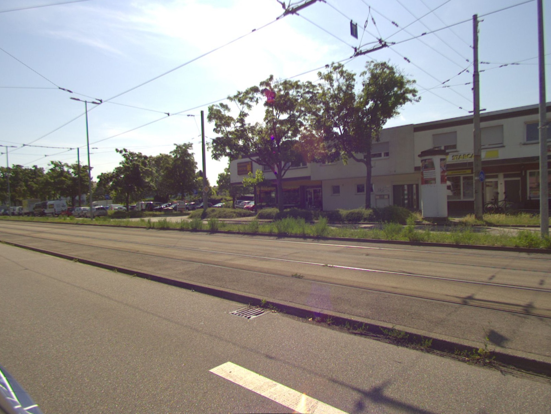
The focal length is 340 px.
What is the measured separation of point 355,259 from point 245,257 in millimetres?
2994

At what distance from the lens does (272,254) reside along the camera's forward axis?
9.64 m

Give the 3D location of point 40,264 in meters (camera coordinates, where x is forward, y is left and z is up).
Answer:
(10.04, 6.86, -1.62)

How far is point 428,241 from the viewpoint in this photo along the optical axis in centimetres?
1027

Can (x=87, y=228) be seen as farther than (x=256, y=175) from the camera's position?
No

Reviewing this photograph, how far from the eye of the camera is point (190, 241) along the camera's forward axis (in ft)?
45.7

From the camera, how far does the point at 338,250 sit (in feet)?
33.3

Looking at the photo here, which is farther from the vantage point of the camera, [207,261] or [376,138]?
[376,138]

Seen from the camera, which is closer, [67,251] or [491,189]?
[67,251]

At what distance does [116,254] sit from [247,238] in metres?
5.08

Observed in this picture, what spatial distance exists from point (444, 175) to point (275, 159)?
12.1 metres

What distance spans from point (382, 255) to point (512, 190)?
73.5 feet

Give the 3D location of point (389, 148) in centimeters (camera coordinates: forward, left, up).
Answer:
(2851, -945, 472)

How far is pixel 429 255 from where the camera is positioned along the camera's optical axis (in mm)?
8695

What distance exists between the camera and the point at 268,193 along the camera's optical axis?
43034 millimetres

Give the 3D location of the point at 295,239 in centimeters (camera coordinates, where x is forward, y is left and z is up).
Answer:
(1325, -78, -121)

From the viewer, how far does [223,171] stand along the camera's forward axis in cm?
6793

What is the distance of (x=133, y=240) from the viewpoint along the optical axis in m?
14.9

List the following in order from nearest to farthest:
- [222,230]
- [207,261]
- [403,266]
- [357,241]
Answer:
1. [403,266]
2. [207,261]
3. [357,241]
4. [222,230]

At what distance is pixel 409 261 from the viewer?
7815 millimetres

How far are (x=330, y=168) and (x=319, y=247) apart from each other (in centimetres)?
2232

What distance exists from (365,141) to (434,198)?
540 cm

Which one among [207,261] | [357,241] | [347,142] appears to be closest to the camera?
[207,261]
